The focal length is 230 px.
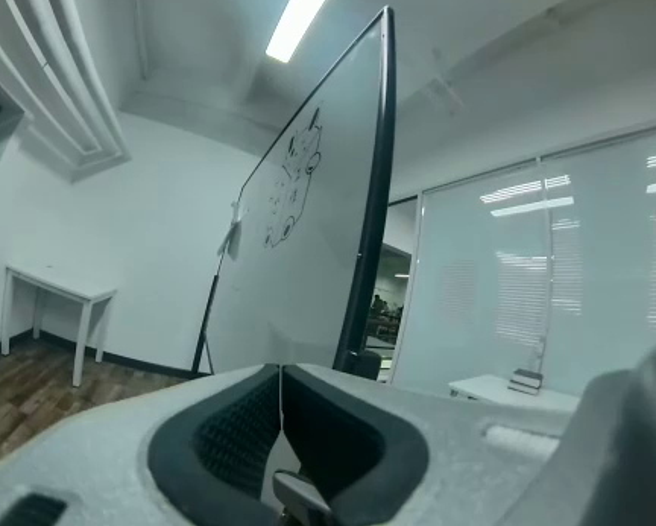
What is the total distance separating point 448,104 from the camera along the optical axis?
2.435 m

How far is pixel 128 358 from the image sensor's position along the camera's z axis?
166.4 cm

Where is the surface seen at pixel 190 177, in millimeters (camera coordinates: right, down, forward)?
(-1408, -911, 2019)

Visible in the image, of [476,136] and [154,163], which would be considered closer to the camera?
[154,163]

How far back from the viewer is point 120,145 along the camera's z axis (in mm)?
1420

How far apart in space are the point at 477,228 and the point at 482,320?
2.420 feet

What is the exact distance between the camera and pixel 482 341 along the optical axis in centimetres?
159.0

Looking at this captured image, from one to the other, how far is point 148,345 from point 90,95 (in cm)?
223.0

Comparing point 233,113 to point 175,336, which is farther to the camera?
point 233,113

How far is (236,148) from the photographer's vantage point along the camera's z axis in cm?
228.8

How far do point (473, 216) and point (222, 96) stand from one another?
10.057 feet

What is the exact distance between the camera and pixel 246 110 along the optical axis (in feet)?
8.000

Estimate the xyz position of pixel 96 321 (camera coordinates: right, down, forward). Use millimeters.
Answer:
(-2192, 606, 1493)

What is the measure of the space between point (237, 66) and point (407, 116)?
2.342m

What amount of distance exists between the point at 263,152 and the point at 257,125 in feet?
1.322

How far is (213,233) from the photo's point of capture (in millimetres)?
2144

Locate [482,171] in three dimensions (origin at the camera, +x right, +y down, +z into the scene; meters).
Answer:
(1.396, -0.789, 1.842)

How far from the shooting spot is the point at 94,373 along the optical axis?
128.7cm

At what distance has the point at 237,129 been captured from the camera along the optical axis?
2371 millimetres

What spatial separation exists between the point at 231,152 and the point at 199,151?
1.178 ft
